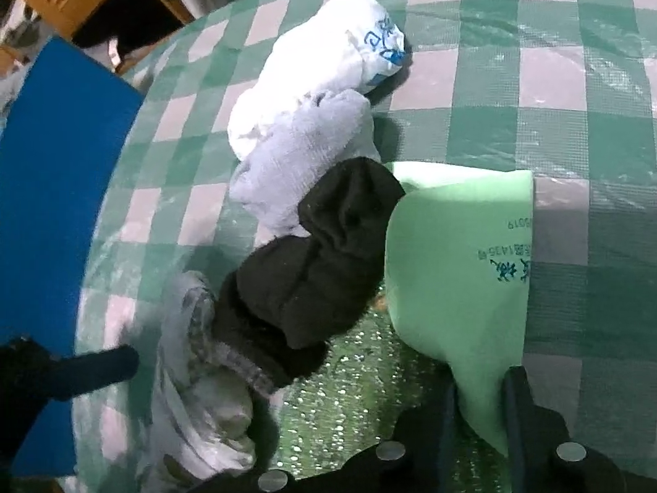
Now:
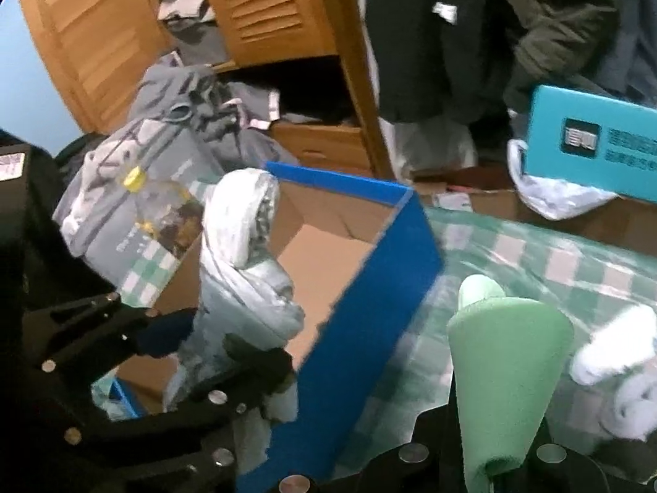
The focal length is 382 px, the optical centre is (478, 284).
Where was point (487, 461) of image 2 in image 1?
moved
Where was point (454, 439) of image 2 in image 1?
on the gripper
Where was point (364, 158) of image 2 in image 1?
hidden
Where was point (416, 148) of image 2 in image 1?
hidden
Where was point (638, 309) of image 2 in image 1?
[334, 1]
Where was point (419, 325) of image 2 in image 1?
[113, 178]
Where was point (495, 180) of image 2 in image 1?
hidden
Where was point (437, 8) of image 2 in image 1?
out of view
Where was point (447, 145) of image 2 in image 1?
out of view
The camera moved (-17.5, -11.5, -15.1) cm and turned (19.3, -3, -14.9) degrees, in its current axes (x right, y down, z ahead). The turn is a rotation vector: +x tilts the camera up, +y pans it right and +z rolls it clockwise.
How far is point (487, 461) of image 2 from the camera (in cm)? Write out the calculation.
Same point in image 1: it moved, so can't triangulate
Depth by eye ≈ 7.8 cm
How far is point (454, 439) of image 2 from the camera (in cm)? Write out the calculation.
Same point in image 1: it moves with the camera, so can't triangulate
Depth by eye ≈ 9.0 cm
